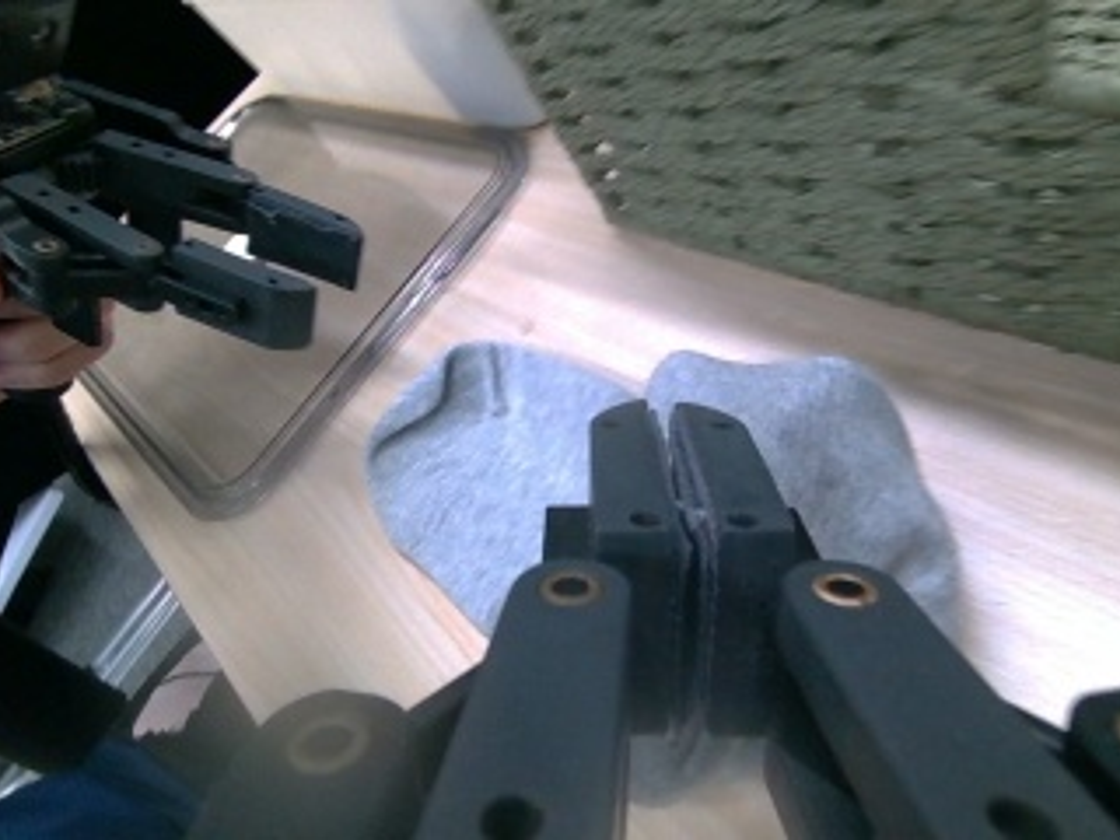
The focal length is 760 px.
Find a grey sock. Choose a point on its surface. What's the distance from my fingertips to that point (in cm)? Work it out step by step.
Where the fingertips would meet: at (653, 461), depth ≈ 11.2 cm
Grey sock: at (477, 446), depth ≈ 23.5 cm
Ahead = object depth - fingertip depth = 23.5 - 11.2 = 12.3 cm
Right of the fingertips ≈ -4.4 cm
Down from the fingertips ≈ 0.2 cm
Straight-line distance = √(ahead² + right² + down²) = √(12.3² + (-4.4)² + 0.2²) = 13.1 cm
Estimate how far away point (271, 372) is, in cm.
32.3
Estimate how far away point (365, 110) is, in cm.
41.6
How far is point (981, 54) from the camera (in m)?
0.129
